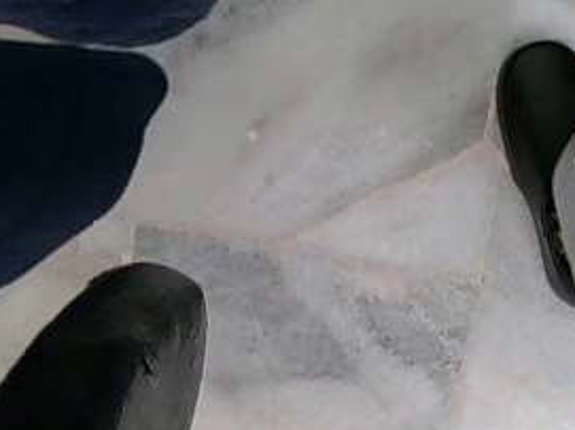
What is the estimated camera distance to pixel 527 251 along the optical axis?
23.59 inches

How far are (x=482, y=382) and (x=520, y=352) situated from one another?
0.036 m

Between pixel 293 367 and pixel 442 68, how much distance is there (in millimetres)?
243

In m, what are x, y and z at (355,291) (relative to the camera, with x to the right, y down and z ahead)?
(0.050, 0.056, 0.626)

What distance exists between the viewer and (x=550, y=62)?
1.841ft

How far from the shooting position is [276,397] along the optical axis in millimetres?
652

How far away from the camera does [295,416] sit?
0.651m

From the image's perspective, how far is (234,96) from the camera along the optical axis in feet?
2.023

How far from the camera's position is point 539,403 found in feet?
2.024

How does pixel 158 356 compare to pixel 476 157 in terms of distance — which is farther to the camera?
pixel 476 157

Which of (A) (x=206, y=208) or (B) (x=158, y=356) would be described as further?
(A) (x=206, y=208)

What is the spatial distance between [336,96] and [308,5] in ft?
0.210

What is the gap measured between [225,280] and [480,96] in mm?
226

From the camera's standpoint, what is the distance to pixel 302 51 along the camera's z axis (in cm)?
60.3

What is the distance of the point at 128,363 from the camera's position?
0.248 feet

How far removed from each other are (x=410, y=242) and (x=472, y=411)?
0.447 feet

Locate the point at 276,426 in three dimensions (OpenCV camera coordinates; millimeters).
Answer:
(-8, 161, 656)

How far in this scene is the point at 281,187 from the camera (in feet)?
2.042

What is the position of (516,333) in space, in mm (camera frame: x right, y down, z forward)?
(165, 86, 611)

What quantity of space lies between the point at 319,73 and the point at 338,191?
8.4cm
